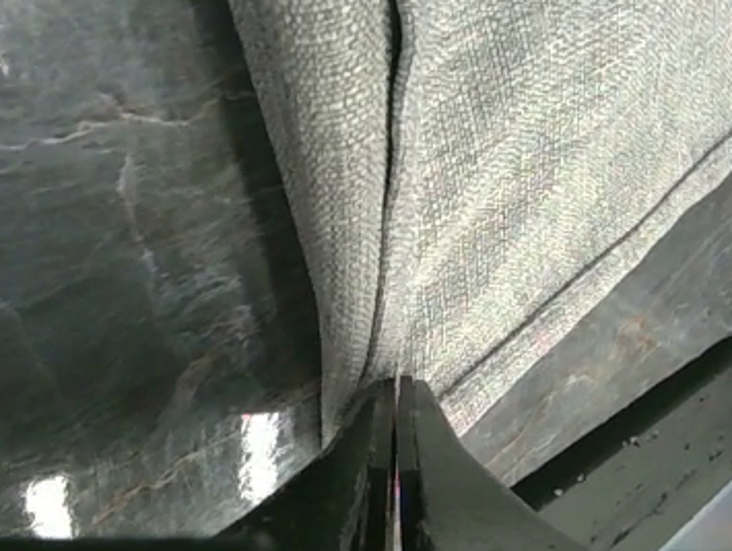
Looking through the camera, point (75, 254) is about 9.8 cm away.
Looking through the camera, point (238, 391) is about 12.9 cm away.
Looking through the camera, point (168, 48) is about 9.4 cm away.
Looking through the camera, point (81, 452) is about 11.3 cm away.
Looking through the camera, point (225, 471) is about 13.7 cm away.
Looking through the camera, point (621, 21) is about 14.8 cm away.
